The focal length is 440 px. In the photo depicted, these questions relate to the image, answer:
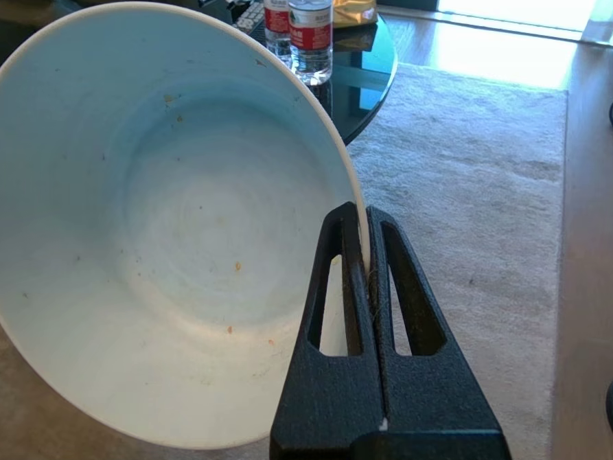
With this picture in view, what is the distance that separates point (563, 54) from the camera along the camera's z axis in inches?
64.75

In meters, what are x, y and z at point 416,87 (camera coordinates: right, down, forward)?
(0.381, -0.496, 1.522)

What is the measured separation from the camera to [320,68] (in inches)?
26.97

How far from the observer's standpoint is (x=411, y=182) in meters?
1.192

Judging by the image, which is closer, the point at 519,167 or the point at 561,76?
the point at 519,167

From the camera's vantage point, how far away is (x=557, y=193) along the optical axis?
113.9 centimetres

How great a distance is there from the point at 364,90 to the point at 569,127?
0.981 meters

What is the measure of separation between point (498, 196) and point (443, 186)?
0.144 meters

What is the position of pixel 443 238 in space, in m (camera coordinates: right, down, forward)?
(0.329, 0.021, 1.047)

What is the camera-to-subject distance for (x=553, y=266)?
0.980 m

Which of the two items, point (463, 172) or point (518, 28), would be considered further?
point (518, 28)

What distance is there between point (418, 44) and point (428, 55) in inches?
3.72

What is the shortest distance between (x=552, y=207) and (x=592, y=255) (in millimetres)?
163

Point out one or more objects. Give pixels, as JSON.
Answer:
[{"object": "white dish", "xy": [158, 246]}]

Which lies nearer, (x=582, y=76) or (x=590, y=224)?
(x=590, y=224)

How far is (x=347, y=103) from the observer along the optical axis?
2.203ft

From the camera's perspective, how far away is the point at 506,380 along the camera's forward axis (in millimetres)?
802

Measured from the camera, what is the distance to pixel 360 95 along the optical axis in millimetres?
687
